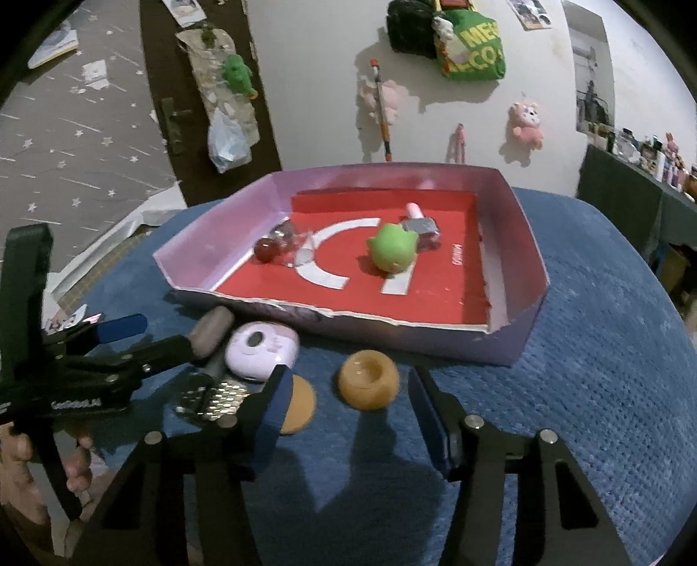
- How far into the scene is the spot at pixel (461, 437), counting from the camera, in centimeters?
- 7.0 centimeters
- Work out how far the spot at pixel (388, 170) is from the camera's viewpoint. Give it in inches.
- 11.7 inches
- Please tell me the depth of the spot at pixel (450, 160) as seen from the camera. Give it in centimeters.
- 121.1 centimeters
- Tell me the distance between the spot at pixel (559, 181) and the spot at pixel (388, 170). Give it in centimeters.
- 144.0 centimeters
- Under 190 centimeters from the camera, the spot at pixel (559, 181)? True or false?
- true
